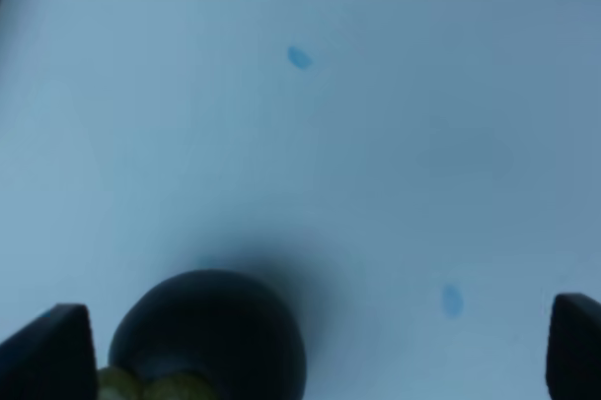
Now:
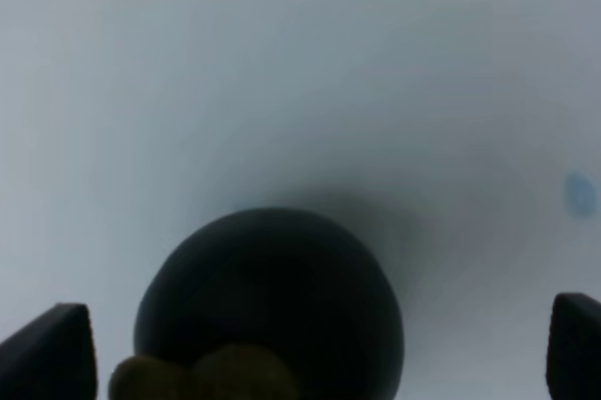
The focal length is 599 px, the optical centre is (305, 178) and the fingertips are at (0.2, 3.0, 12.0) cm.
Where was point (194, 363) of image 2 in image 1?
[151, 382]
